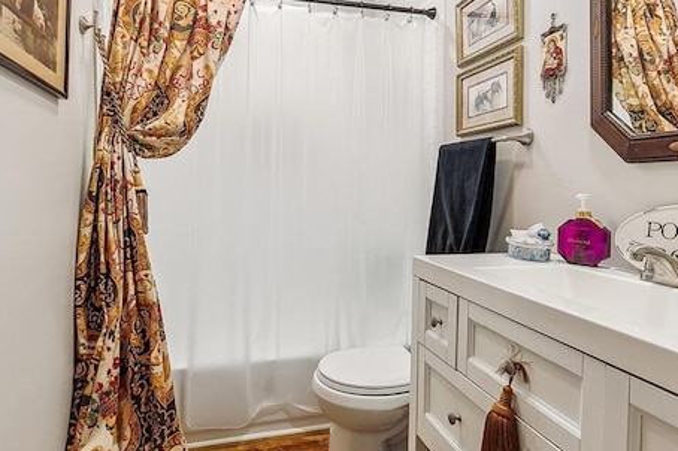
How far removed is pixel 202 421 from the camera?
192 centimetres

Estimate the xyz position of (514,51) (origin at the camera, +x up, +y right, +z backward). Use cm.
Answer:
(63, 63, -146)

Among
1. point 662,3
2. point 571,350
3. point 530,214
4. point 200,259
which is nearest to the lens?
point 571,350

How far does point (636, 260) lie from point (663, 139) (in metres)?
0.30

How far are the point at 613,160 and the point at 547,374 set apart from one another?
2.23 ft

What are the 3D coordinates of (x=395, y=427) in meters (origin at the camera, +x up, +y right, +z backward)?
(-0.76, 0.21, -1.62)

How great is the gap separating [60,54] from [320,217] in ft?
3.98

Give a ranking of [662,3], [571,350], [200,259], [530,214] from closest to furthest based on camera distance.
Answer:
[571,350] → [662,3] → [530,214] → [200,259]

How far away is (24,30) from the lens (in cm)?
85

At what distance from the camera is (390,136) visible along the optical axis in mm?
2031

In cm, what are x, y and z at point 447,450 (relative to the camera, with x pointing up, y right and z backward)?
(-57, 28, -111)

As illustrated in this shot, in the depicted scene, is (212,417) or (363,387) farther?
(212,417)

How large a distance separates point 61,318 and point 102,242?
0.24 m

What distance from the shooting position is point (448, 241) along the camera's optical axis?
169 centimetres

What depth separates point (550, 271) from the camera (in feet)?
3.83

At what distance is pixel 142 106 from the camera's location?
129 centimetres

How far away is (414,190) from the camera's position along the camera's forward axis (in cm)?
208

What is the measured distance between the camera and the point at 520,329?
32.4 inches

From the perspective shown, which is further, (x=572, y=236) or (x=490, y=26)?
(x=490, y=26)

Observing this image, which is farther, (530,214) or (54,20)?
(530,214)

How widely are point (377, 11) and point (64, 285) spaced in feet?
6.07

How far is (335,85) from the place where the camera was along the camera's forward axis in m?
1.97

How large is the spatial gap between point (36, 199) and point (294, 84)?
124 cm
